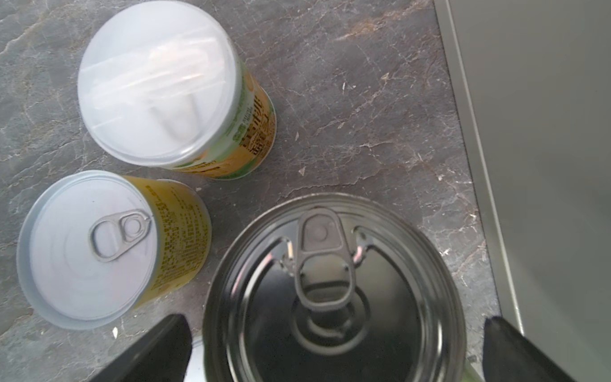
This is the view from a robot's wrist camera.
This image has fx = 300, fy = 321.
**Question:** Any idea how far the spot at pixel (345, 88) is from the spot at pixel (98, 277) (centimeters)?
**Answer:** 18.2

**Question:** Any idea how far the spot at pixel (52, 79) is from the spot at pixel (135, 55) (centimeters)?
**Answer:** 16.3

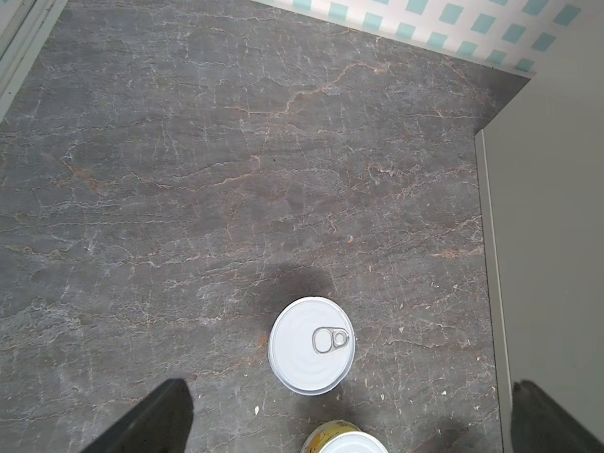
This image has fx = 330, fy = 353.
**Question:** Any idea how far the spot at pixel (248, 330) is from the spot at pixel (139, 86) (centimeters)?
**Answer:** 30.6

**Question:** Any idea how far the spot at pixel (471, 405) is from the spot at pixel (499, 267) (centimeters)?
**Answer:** 15.1

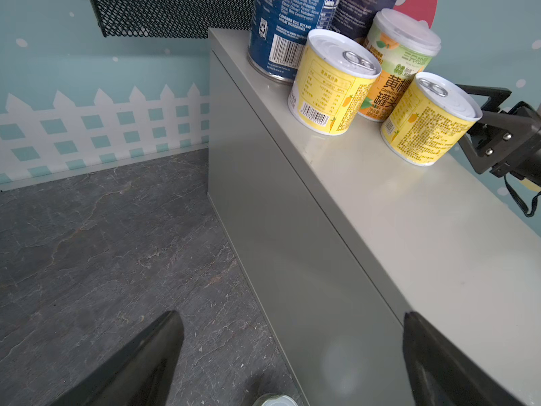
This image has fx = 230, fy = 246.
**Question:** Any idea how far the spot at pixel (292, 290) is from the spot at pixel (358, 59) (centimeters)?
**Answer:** 26.3

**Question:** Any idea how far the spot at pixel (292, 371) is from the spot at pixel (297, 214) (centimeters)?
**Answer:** 31.1

